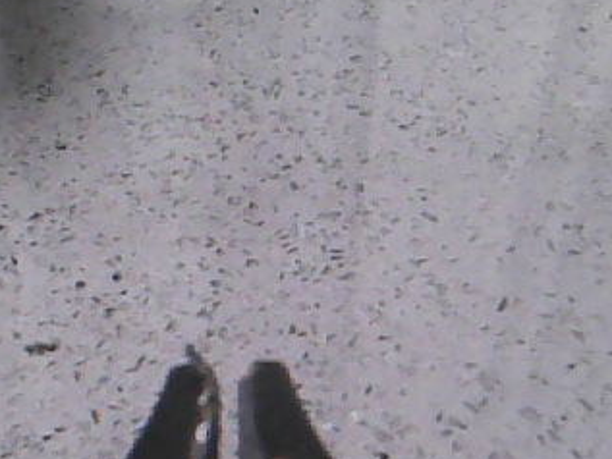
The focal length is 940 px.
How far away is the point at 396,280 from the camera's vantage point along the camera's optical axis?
0.636 feet

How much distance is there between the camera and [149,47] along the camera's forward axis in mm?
263

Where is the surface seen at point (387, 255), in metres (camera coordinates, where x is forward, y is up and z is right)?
(0.199, -0.005, 0.017)

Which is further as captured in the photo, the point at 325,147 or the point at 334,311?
the point at 325,147

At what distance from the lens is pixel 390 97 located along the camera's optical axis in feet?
0.809

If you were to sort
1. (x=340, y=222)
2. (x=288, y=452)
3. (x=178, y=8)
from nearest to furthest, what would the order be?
(x=288, y=452), (x=340, y=222), (x=178, y=8)

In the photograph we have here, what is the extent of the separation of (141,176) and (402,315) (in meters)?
0.071

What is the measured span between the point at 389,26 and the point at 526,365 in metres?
0.130

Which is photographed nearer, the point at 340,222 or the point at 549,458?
the point at 549,458

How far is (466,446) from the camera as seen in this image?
0.163m

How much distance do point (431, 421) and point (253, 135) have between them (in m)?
0.091

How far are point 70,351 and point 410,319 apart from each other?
0.065 meters

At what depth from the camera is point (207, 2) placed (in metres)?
0.286

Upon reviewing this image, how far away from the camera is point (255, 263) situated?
0.196 m

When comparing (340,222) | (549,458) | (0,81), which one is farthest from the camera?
(0,81)

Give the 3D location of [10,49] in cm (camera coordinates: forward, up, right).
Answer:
(26.0, 5.1, -8.4)

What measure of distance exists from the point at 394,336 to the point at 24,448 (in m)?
0.070

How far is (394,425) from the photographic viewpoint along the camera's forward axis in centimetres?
16.6

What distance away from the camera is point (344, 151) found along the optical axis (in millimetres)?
227

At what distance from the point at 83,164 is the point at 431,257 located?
0.274 feet

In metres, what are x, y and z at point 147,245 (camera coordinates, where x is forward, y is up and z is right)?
(0.198, -0.004, -0.033)

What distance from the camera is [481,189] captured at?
0.714 feet

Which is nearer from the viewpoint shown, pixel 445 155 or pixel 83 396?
pixel 83 396
